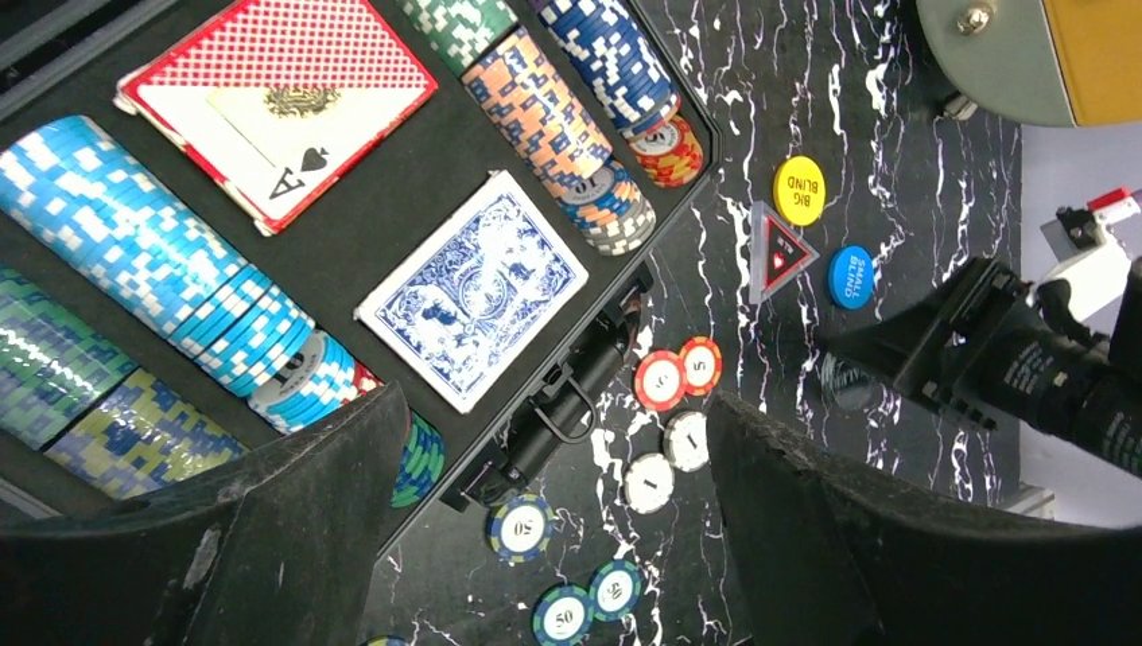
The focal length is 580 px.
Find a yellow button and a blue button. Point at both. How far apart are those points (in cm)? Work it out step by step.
Yellow button: pixel (799, 182), depth ≈ 42.5 cm
Blue button: pixel (850, 268), depth ≈ 45.7 cm
Difference in the image plane ≈ 8.0 cm
Depth difference = 45.7 - 42.5 = 3.2 cm
Straight-line distance = √(difference in the image plane² + depth difference²) = √(8.0² + 3.2²) = 8.6 cm
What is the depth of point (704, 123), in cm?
32.0
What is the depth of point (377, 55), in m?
0.226
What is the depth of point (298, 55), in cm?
21.3
